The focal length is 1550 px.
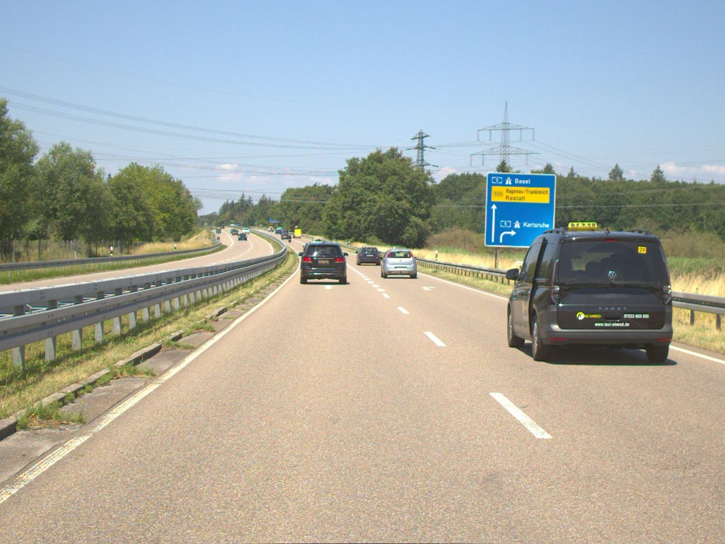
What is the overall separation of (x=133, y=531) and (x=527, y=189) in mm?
67140

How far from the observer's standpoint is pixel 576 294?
19.5 m

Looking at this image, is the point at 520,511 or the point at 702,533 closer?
the point at 702,533

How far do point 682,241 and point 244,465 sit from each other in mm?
10433

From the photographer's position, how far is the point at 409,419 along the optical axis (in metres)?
13.6

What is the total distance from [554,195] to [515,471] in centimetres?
6463

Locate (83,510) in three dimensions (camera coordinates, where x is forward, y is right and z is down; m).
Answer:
(8.88, -1.60, 1.35)

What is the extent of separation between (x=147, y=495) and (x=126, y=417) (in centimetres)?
419

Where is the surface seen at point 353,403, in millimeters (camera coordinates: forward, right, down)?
(14758, -88, 1242)

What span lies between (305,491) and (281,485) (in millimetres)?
268

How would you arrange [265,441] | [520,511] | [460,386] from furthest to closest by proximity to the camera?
[460,386] → [265,441] → [520,511]

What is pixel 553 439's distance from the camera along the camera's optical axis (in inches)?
481

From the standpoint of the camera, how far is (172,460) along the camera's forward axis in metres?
10.8

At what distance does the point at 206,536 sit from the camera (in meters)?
8.12

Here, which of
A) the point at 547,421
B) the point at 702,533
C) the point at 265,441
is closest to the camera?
the point at 702,533

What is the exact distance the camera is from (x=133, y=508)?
353 inches

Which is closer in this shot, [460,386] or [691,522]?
[691,522]

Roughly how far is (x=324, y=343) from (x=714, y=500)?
46.7 ft

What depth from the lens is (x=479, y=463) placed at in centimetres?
1094

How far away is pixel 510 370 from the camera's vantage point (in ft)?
62.2

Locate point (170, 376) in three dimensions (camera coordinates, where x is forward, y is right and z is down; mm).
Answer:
(17428, -2161, 1172)

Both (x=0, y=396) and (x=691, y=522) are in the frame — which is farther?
(x=0, y=396)

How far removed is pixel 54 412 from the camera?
13086 millimetres
